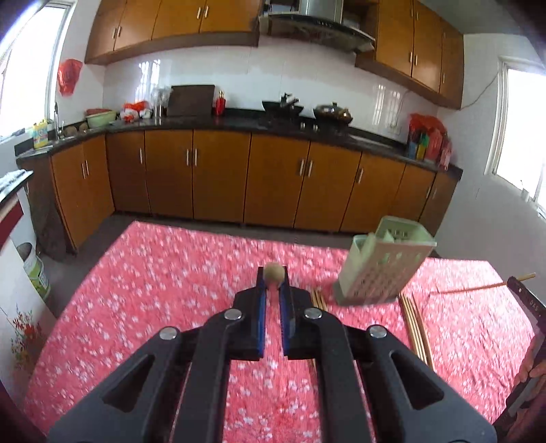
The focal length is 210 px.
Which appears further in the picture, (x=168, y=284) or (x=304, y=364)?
(x=168, y=284)

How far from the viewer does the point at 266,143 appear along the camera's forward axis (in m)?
1.263

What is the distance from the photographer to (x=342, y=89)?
153.8cm

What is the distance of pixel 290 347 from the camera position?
6.6 cm

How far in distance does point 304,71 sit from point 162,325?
6.395 ft

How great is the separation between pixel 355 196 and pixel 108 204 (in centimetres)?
197.2

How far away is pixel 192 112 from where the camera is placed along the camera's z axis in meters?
1.533

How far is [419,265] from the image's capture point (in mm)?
282

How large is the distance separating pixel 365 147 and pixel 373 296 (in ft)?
4.131

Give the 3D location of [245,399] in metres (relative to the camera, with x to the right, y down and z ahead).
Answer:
(-0.031, 0.203, 0.175)

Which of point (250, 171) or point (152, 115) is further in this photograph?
point (152, 115)

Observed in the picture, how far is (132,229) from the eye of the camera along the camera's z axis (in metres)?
0.399

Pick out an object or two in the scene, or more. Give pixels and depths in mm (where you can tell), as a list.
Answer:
- bamboo chopstick [275,272]
- red floral tablecloth [154,289]: 286 mm
- pale perforated utensil holder [382,269]: 275 mm

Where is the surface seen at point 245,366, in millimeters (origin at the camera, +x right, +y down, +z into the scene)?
(-33, 178, 214)

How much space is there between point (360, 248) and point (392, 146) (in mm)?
2011

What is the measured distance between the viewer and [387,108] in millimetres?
1614

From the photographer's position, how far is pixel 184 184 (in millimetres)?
1378

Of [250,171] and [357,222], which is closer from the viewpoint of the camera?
[250,171]
